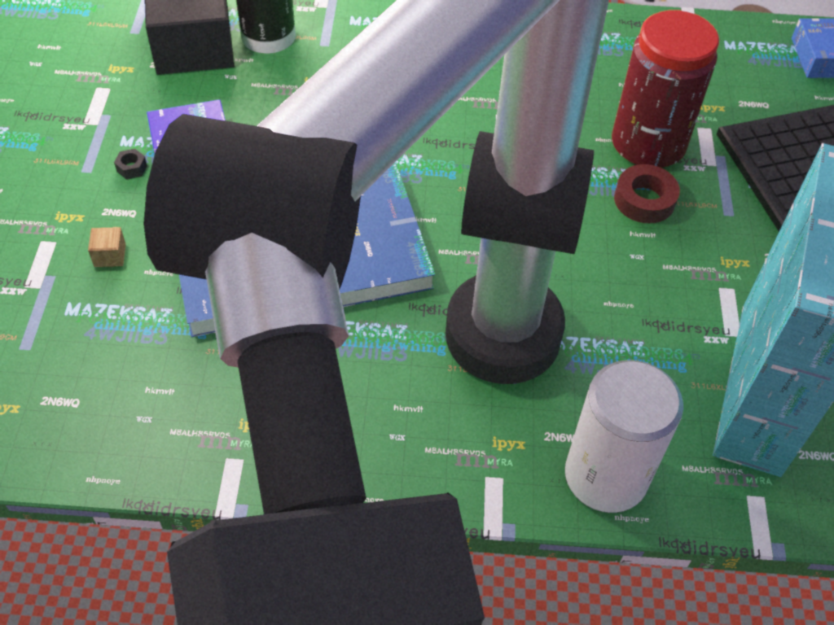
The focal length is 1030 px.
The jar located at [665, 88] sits 36.4 inches from the camera.
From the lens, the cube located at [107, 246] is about 35.6 inches away.
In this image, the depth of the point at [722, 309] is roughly 36.0 inches.
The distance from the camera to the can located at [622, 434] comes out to 27.6 inches.
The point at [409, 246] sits 36.2 inches from the camera.
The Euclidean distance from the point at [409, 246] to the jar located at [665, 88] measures 10.7 inches.
